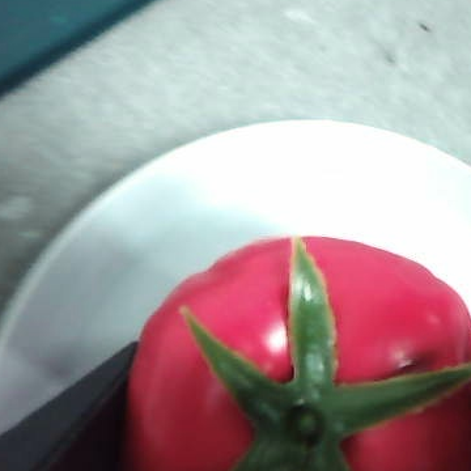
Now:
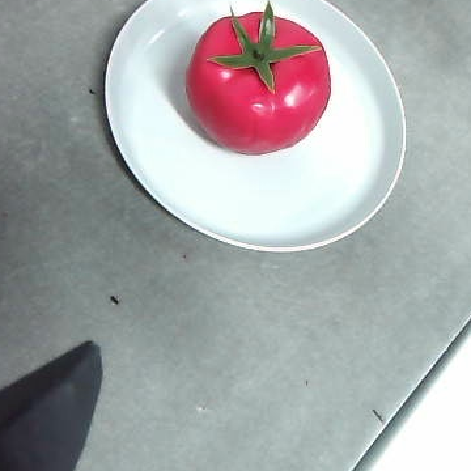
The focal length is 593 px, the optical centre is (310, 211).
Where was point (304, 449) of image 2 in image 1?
out of view
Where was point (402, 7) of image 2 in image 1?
out of view
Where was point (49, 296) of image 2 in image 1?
out of view
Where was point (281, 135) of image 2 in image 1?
out of view
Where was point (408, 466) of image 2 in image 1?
out of view
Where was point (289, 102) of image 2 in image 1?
out of view
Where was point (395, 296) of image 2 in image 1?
out of view
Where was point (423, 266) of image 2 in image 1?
out of view
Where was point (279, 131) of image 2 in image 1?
out of view
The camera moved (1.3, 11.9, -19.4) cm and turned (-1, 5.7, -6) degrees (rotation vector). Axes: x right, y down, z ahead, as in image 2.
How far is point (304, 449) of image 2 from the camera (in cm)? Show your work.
Match in image 1: out of view, so can't triangulate
Depth by eye ≈ 31.8 cm
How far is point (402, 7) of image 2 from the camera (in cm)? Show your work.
Match in image 1: out of view, so can't triangulate
Depth by eye ≈ 44.9 cm
